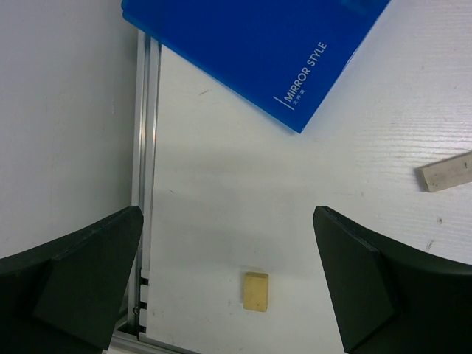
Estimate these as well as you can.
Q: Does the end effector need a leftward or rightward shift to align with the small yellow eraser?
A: right
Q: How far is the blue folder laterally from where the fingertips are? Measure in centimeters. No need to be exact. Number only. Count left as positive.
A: -4
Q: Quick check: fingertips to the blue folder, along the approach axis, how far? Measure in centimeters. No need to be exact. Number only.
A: 16
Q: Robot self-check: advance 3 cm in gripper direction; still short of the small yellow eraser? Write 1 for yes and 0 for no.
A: 0
